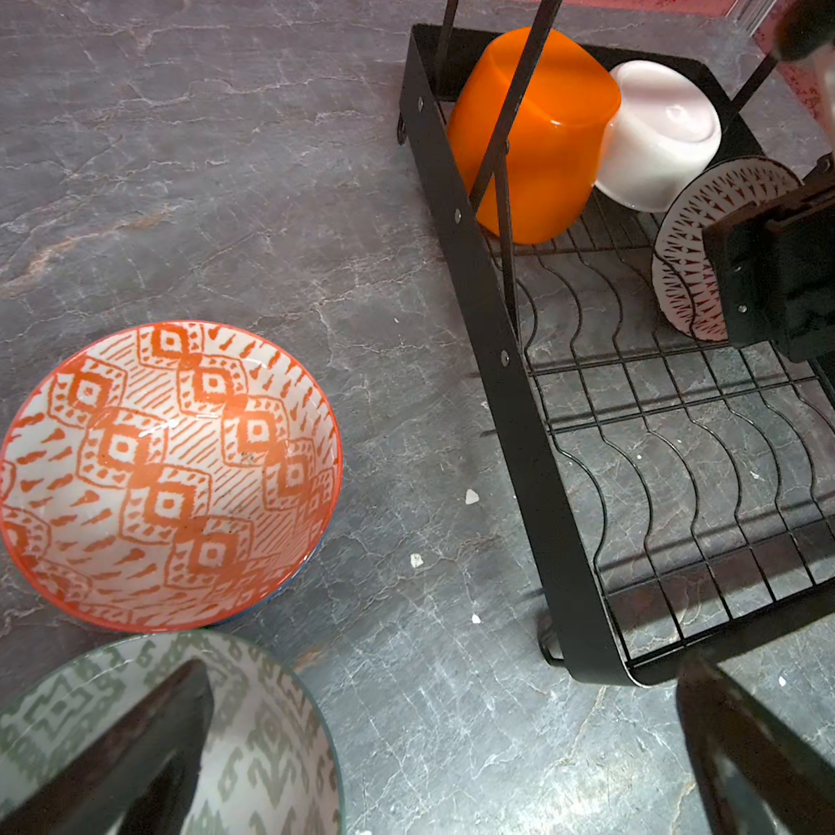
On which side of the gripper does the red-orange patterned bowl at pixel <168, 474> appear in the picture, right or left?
left

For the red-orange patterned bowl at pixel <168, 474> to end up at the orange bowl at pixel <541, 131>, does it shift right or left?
right

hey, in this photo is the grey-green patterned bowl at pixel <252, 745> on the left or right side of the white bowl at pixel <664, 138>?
left

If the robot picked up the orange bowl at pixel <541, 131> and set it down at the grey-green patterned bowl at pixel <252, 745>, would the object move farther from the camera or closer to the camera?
closer

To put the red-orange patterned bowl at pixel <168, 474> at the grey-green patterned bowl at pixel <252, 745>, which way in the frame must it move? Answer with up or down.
down

